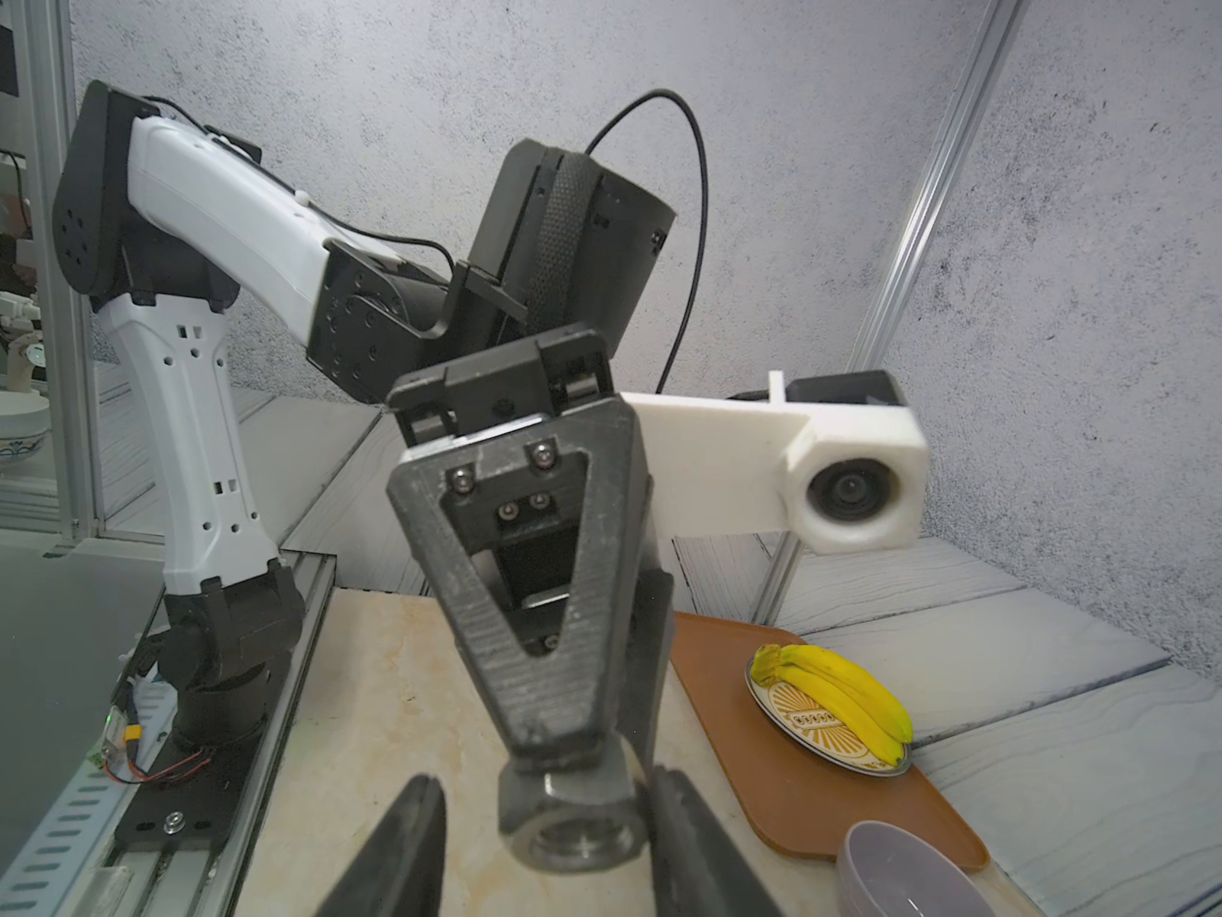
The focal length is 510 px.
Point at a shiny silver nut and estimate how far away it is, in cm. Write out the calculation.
Location: (571, 823)
Edge pixels: (499, 831), (639, 792)
Size in the image = sqrt((639 - 499)^2 + (831 - 792)^2) = 145 px
Actual size ≈ 2.3 cm
Distance = focal length * actual size / size in the image = 510 * 2.3 / 145 = 8.1 cm
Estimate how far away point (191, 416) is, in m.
0.359
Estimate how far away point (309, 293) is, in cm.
26.4
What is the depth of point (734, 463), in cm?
14.7
